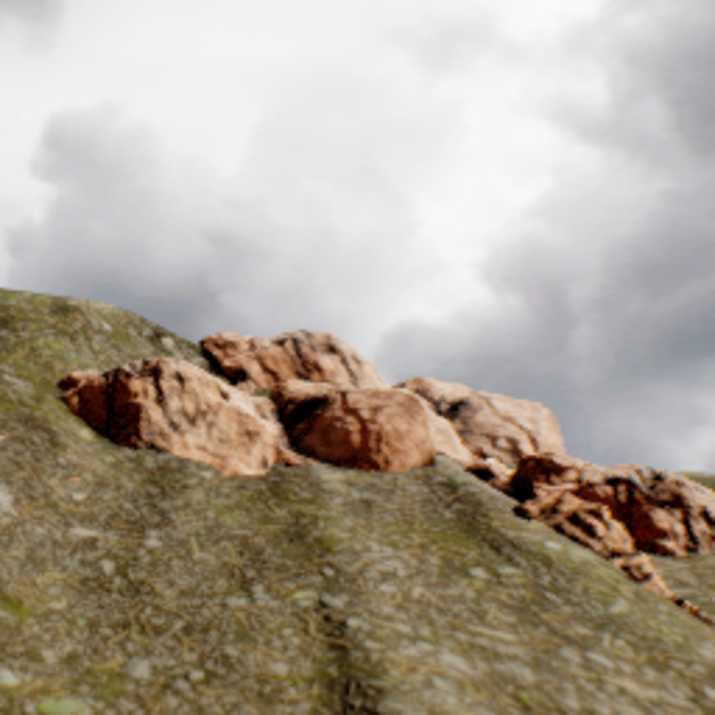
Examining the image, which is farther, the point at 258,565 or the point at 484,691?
the point at 258,565

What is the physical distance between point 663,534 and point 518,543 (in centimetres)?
1262

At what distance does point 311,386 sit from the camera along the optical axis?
62.8m

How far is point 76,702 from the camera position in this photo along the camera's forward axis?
29.0m

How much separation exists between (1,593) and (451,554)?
832 inches

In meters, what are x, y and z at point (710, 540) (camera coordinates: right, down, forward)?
(19.07, 10.46, 57.28)

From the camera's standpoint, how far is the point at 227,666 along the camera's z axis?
32496 millimetres

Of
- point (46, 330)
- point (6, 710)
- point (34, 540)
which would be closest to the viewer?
point (6, 710)

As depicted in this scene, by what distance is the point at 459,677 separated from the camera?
33178 mm

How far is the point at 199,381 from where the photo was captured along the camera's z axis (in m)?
60.8

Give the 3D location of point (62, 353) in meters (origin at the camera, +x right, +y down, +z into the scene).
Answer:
(-23.96, -0.17, 69.16)

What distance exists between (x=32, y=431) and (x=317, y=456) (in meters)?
18.1

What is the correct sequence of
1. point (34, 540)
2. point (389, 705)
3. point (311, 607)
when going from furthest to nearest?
1. point (34, 540)
2. point (311, 607)
3. point (389, 705)

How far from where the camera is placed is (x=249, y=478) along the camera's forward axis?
52262 millimetres

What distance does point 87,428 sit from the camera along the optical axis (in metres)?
56.5

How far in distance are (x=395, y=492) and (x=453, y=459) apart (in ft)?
51.2

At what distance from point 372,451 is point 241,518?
13.1 m

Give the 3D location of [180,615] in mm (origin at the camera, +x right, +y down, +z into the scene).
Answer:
(-7332, 10571, 35778)

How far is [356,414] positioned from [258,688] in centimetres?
2948

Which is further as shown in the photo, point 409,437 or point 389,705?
point 409,437

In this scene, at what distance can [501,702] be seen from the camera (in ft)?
106

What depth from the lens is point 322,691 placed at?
102 feet

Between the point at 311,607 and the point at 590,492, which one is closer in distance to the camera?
the point at 311,607
